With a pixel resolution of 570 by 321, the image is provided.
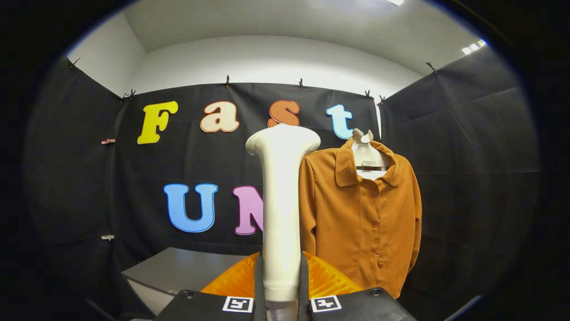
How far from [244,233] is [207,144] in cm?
63.4

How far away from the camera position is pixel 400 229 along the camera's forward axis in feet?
1.482

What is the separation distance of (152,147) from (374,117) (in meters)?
1.684

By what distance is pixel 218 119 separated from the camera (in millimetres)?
1040

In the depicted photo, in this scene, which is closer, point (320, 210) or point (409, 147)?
point (320, 210)

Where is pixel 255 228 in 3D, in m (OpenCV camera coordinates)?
(-0.172, 0.440, 0.940)

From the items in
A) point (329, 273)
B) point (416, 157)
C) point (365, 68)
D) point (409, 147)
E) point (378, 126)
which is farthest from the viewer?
point (365, 68)

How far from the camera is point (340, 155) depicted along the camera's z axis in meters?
0.512

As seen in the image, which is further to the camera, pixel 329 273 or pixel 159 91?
pixel 159 91

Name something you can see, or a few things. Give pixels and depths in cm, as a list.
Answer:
- white plastic garment steamer [281,212]: 12.9 cm
- rust-orange buttoned shirt [366,223]: 45.1 cm

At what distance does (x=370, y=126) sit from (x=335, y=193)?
3.519 feet

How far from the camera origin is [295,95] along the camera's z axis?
1.213 meters

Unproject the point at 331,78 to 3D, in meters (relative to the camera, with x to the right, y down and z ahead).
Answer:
(0.421, -0.875, 1.441)

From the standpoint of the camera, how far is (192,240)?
0.838m

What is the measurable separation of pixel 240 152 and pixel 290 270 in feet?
3.195

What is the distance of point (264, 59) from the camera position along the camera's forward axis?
1.361 metres

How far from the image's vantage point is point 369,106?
53.79 inches

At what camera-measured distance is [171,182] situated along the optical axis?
886 mm
